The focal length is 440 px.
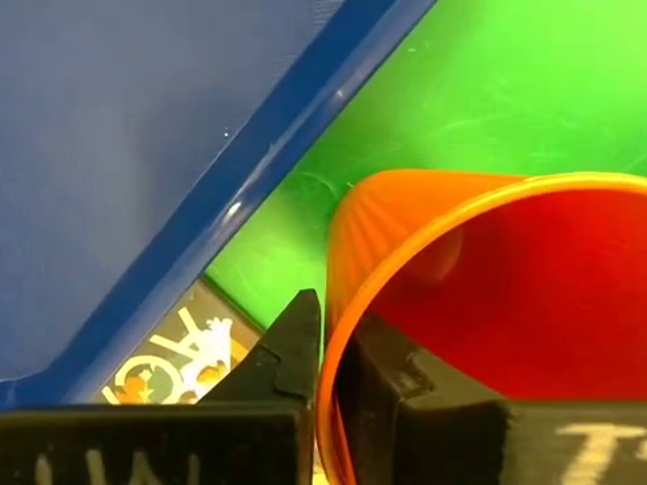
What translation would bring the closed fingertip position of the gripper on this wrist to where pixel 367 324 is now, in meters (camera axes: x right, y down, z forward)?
(0.006, -0.002, -0.024)

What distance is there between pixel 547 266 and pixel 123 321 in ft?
0.48

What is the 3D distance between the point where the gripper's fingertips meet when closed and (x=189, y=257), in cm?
6.8

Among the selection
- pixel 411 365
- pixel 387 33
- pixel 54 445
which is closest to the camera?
pixel 54 445

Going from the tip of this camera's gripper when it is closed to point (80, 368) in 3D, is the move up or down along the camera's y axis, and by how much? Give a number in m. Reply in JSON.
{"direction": "down", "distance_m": 0.034}

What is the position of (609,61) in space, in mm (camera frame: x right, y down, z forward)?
(103, -66, 164)

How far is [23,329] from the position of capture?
0.18 m

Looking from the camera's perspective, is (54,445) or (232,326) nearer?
(54,445)

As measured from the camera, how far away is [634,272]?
0.341 feet

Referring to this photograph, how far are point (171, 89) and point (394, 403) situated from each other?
13.6 cm

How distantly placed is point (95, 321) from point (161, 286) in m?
0.04

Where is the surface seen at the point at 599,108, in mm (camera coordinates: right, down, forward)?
(102, -50, 169)

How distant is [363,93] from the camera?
16.1cm

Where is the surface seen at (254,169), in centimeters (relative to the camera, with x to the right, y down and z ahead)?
(-2.4, -2.5, 14.9)

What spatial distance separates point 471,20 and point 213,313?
146mm

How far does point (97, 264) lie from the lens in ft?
0.56

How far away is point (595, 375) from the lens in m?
0.11

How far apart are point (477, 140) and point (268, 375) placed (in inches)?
5.41

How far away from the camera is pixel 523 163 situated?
0.572 ft

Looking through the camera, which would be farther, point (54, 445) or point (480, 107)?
point (480, 107)

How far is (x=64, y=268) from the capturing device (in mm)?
172

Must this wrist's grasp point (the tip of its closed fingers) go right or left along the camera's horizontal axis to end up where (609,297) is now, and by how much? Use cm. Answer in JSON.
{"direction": "right", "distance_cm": 6.7}

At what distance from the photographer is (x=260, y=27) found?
5.91 inches

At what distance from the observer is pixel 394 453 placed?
0.06 meters

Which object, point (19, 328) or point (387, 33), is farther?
point (19, 328)

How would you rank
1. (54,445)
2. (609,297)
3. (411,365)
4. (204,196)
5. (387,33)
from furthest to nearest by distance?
(204,196) → (387,33) → (609,297) → (411,365) → (54,445)
